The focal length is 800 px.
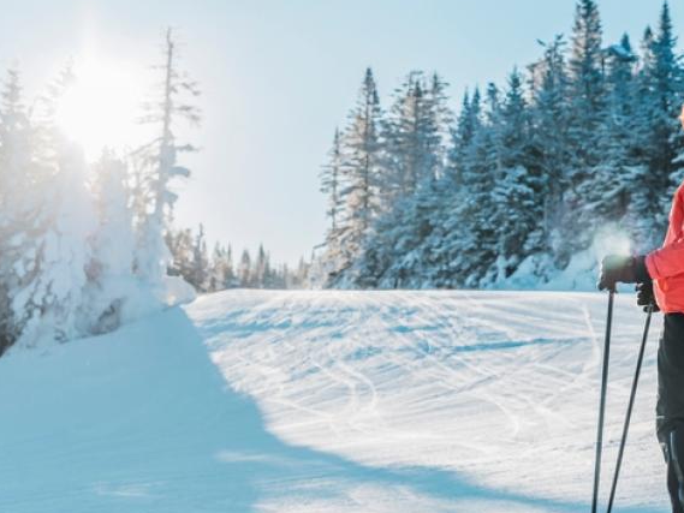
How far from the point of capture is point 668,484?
11.1ft

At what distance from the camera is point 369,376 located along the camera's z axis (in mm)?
13363

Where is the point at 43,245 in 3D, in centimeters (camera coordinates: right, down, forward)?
(-889, -33, 2417)

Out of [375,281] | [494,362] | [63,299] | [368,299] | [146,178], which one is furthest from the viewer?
[375,281]

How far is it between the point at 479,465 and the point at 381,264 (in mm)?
39088

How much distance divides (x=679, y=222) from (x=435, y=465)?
3.89 m

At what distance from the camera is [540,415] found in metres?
8.95

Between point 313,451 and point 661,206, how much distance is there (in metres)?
28.7

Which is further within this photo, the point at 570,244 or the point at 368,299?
the point at 570,244

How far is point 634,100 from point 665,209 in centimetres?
777

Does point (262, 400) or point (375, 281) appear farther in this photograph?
point (375, 281)

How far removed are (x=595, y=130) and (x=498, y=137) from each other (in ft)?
16.9

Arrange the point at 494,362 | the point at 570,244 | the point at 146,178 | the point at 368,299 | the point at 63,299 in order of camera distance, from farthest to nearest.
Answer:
1. the point at 570,244
2. the point at 146,178
3. the point at 63,299
4. the point at 368,299
5. the point at 494,362

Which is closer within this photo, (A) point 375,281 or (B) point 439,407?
(B) point 439,407

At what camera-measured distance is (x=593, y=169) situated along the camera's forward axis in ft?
119

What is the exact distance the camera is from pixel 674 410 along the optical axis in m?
3.37

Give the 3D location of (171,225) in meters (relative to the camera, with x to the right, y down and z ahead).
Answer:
(-6.16, -1.14, 29.14)

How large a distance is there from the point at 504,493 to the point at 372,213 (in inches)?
1865

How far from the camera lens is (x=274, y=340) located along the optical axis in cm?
1787

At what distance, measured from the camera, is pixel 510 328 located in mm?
14858

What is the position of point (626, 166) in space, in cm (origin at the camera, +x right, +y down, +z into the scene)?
(1242, -393, 3461)

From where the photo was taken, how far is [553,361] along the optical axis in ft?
39.7

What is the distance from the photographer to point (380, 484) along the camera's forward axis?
6093 mm
